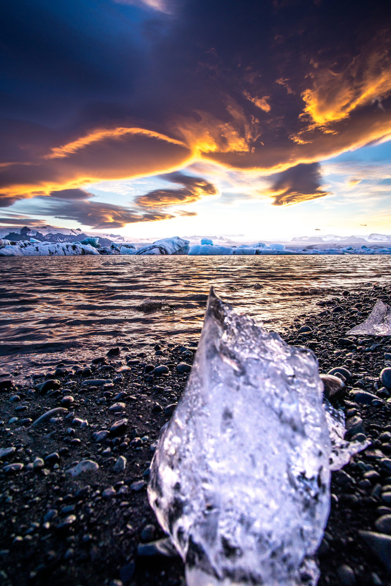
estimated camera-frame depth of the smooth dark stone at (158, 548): 34 cm
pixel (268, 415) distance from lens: 37 cm
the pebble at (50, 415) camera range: 59 cm
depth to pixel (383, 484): 41 cm
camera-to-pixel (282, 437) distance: 36 cm
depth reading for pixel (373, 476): 42 cm
